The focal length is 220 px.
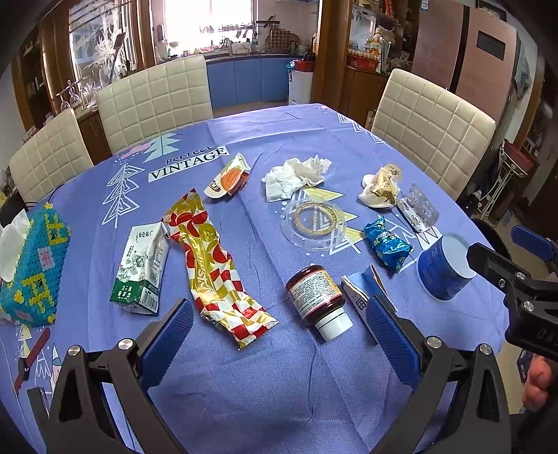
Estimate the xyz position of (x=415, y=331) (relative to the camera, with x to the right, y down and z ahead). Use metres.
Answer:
(0.058, 0.040, 0.072)

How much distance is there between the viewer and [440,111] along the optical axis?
404 mm

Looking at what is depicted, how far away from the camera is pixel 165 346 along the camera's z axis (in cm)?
7.7

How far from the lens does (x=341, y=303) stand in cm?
18.0

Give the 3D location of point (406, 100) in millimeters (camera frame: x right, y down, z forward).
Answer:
(403, -432, 485)

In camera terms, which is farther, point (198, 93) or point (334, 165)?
point (198, 93)

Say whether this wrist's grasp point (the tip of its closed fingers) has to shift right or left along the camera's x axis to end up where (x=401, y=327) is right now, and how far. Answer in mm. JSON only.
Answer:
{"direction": "right", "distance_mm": 53}

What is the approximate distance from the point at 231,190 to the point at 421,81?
0.66 metres

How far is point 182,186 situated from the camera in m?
0.33

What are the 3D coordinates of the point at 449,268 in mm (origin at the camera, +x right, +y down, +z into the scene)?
(195, 35, 186)

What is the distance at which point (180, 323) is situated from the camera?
9.5 cm

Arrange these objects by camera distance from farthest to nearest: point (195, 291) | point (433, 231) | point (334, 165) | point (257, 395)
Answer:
point (334, 165), point (433, 231), point (195, 291), point (257, 395)

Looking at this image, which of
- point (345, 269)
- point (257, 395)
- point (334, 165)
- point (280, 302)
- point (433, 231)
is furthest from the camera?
point (334, 165)

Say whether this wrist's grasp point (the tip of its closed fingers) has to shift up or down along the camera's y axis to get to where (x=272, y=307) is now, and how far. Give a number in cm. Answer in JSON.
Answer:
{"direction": "down", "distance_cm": 3.8}

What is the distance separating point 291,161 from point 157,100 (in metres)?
0.56

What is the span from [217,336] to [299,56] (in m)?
3.57

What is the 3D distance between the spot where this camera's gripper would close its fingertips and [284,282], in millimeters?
103

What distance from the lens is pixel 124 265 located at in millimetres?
197

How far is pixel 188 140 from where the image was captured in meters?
0.44

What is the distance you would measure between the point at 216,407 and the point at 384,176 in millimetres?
377

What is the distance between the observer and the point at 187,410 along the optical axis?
14.1 cm

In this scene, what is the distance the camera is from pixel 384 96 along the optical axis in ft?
1.78

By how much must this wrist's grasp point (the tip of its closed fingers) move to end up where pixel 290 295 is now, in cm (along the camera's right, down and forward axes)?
(1.1, 2.1, 6.8)

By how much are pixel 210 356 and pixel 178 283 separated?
93 millimetres

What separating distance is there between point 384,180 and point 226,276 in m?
0.27

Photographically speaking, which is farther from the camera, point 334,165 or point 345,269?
point 334,165
